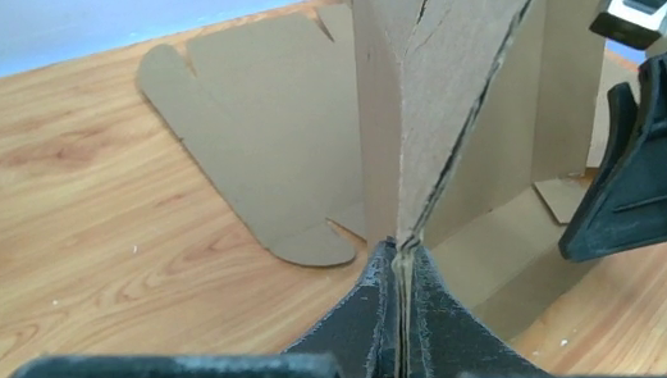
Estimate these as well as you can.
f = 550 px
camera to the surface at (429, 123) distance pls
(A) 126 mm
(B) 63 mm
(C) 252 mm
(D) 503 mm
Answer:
A
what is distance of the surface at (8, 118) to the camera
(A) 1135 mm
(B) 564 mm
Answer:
B
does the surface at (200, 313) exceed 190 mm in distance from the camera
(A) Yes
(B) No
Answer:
A
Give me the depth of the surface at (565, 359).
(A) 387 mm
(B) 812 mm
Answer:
A
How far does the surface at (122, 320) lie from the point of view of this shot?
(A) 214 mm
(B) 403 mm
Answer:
B
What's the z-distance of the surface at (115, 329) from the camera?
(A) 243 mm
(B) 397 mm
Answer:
B
